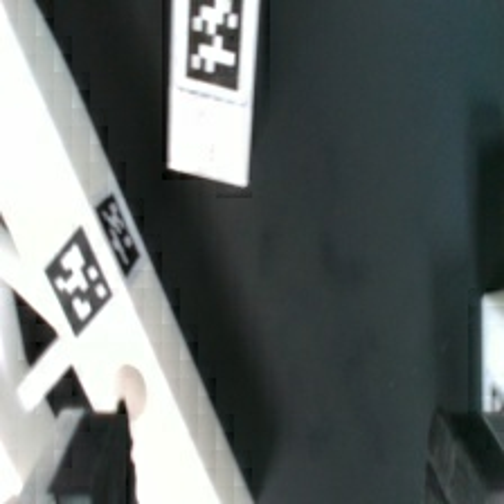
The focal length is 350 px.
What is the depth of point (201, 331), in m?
0.181
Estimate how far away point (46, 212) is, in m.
0.139
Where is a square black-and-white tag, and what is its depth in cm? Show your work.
Position in the image: (75, 277)
Endpoints: (54, 292), (99, 271)
Span in pixels = sqrt((99 - 54)^2 + (292 - 271)^2) = 50 px
Physical span: about 1.9 cm
Depth = focal length * physical span / span in pixels = 350 * 1.9 / 50 = 13.3 cm
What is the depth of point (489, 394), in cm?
18.0
